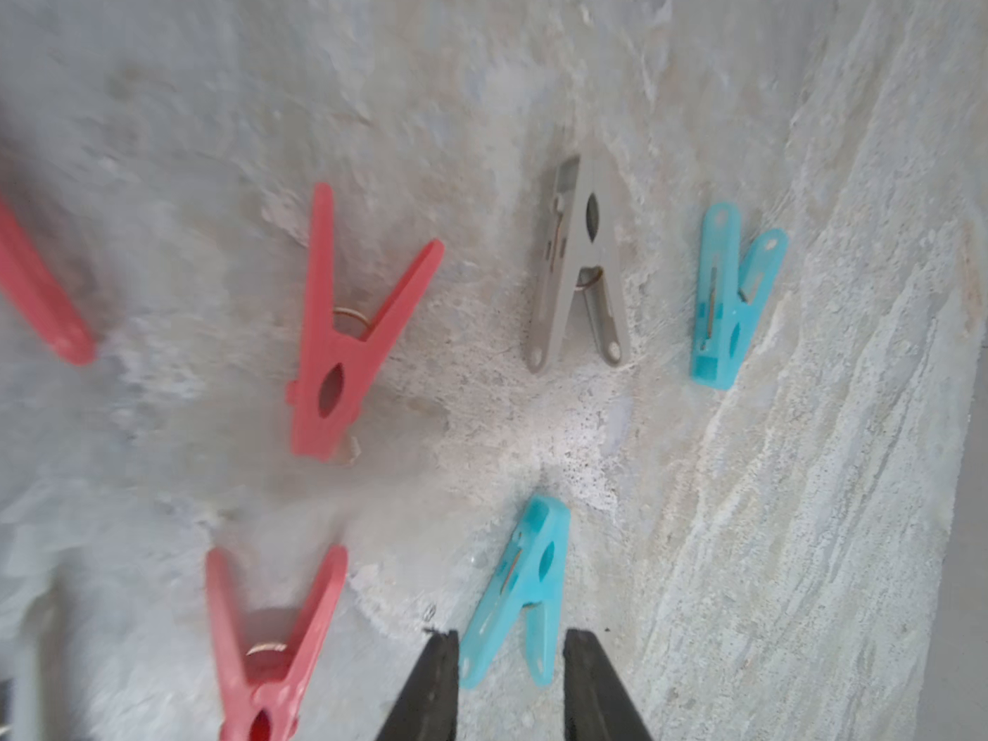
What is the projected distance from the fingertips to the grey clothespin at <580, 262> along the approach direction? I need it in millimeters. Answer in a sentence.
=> Only counting the approach direction, the grey clothespin at <580, 262> is forward of the fingertip plane by 66 millimeters.
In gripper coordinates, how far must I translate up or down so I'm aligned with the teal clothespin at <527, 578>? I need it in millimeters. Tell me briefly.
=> Shift 21 millimeters down.
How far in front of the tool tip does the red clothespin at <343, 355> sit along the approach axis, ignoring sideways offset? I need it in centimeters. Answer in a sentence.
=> Moving straight along its axis, the tool tip reaches the level of the red clothespin at <343, 355> after 3.4 centimeters.
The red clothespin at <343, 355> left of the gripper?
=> yes
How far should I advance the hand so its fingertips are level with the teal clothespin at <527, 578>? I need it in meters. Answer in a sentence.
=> The remaining forward travel before the fingers are even with the teal clothespin at <527, 578> is 0.036 meters.
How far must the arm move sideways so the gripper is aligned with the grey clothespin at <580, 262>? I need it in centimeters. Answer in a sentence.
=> Compared with the fingertips, the grey clothespin at <580, 262> sits off to the side by 1.8 centimeters to the right.
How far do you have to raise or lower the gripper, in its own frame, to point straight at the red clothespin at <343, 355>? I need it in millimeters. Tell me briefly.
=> It's 46 millimeters up in the gripper's frame.
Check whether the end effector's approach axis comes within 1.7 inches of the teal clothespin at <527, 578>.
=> yes
